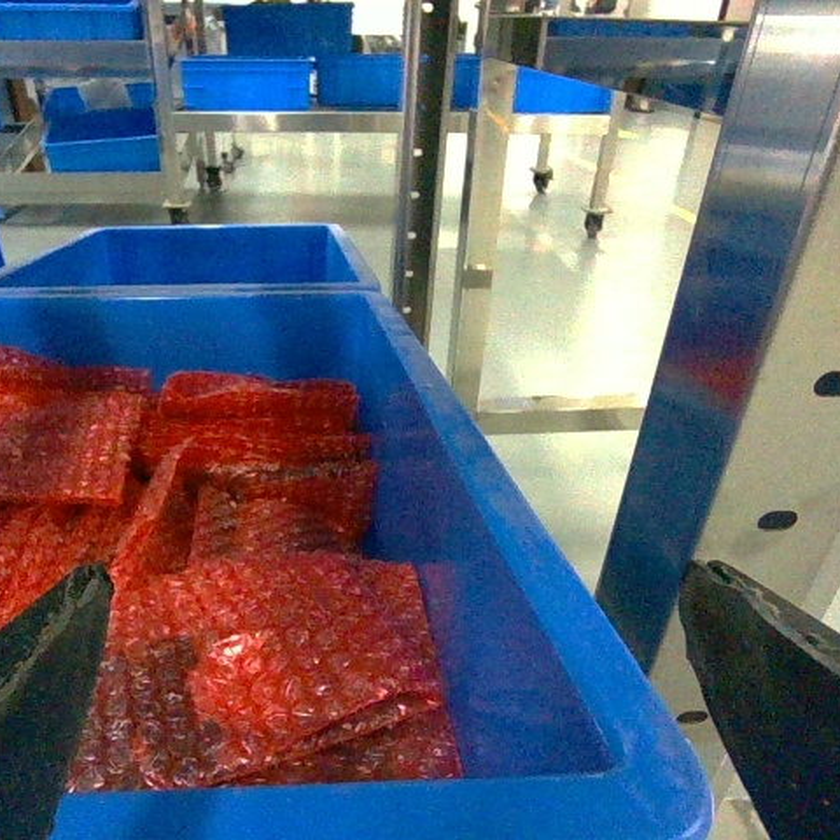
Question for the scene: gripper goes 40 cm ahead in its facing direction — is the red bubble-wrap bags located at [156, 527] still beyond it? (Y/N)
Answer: N.
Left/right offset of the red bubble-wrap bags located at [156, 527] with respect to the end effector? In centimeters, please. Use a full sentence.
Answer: To line the gripper up with the red bubble-wrap bags located at [156, 527], it needs to move 9.8 cm left.
